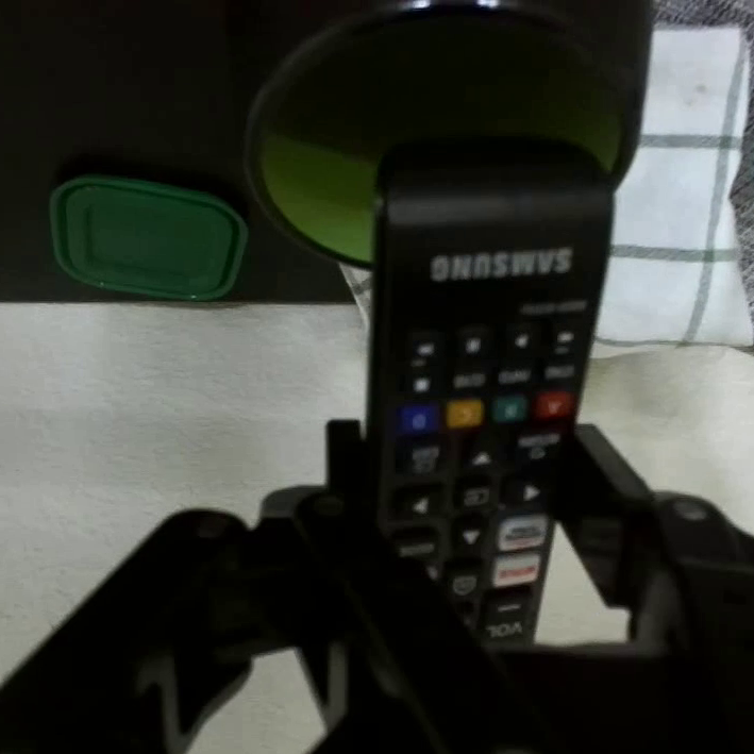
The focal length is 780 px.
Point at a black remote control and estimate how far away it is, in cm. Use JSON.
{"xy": [492, 205], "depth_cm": 13.4}
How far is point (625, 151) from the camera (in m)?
0.17
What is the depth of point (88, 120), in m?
0.32
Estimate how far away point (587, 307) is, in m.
0.14
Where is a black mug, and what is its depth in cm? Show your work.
Pixel: (369, 76)
Endpoints: (245, 133), (638, 133)
Apparent size = 638 − 245 = 393 px
True size ≈ 8.2 cm
Depth = focal length × true size / apparent size = 780 × 8.2 / 393 = 16.3 cm
